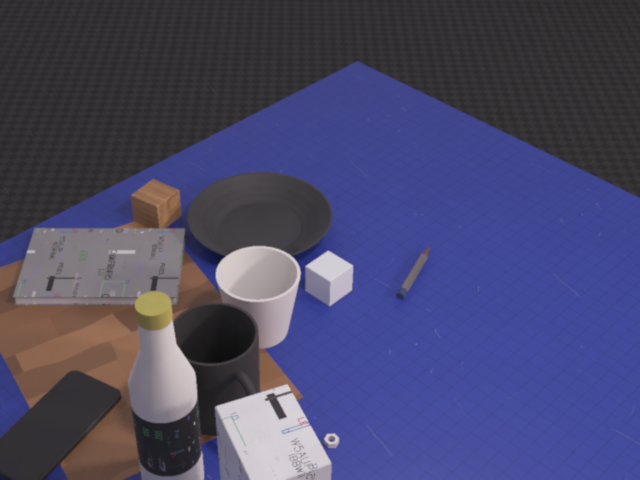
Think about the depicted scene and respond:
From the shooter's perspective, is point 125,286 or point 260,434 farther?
point 125,286

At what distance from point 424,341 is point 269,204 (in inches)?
12.09

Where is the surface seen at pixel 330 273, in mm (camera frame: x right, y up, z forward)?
(12, -39, 1183)

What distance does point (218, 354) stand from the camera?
1092 mm

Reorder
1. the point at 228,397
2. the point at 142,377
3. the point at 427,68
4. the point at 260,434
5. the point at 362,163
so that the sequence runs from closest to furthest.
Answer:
1. the point at 260,434
2. the point at 142,377
3. the point at 228,397
4. the point at 362,163
5. the point at 427,68

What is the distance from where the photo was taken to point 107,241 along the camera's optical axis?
1.262 m

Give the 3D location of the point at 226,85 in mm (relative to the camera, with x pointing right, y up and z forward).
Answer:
(-281, 464, 3078)

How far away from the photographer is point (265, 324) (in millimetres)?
1109

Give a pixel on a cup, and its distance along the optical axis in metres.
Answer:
[260, 283], 1.169 metres

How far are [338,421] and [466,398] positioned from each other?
141 mm

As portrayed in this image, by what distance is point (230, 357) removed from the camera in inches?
43.02

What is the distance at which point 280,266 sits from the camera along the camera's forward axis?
3.772ft

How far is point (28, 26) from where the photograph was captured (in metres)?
3.345

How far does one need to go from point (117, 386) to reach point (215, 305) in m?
0.149

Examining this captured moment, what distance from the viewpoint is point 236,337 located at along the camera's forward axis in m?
1.069

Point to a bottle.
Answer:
[164, 397]

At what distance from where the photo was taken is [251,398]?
2.832 ft

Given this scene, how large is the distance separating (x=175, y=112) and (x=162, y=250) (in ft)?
5.778
